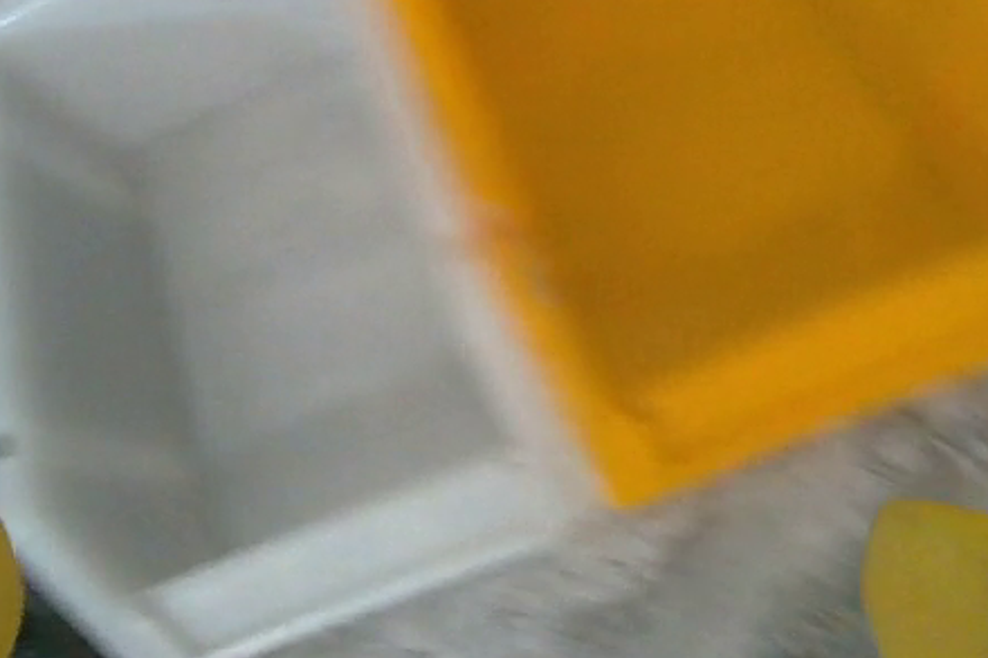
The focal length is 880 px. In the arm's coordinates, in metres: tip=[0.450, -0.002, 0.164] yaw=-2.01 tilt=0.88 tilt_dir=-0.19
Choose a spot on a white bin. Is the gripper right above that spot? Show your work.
White bin: pixel (261, 418)
Spot straight below the gripper: (610, 570)
Error right in the picture ≈ -0.099 m
Error up in the picture ≈ 0.045 m
Picture right, in the arm's axes = (cos(yaw), sin(yaw)) = (cos(-2.01), sin(-2.01)) = (-0.425, -0.905)
Picture up, in the arm's axes = (-sin(yaw), cos(yaw)) = (0.905, -0.425)
Move = error right × picture right + error up × picture up = -0.099 × (-0.425, -0.905) + 0.045 × (0.905, -0.425) = (0.083, 0.070) m
Goal = tip + move = (0.450, -0.002) + (0.083, 0.070) = (0.533, 0.068) m
Distance to move = √(0.083² + 0.070²) = 0.109 m
Lined up (within 0.02 m)? 0.109 ≥ 0.02, so no
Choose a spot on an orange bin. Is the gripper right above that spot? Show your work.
Orange bin: pixel (780, 106)
Spot straight below the gripper: (610, 570)
Error right in the picture ≈ 0.060 m
Error up in the picture ≈ 0.120 m
Picture right, in the arm's axes = (cos(yaw), sin(yaw)) = (cos(-2.01), sin(-2.01)) = (-0.425, -0.905)
Picture up, in the arm's axes = (-sin(yaw), cos(yaw)) = (0.905, -0.425)
Move = error right × picture right + error up × picture up = 0.060 × (-0.425, -0.905) + 0.120 × (0.905, -0.425) = (0.083, -0.105) m
Goal = tip + move = (0.450, -0.002) + (0.083, -0.105) = (0.533, -0.107) m
Distance to move = √(0.083² + (-0.105)²) = 0.134 m
Lined up (within 0.02 m)? 0.134 ≥ 0.02, so no
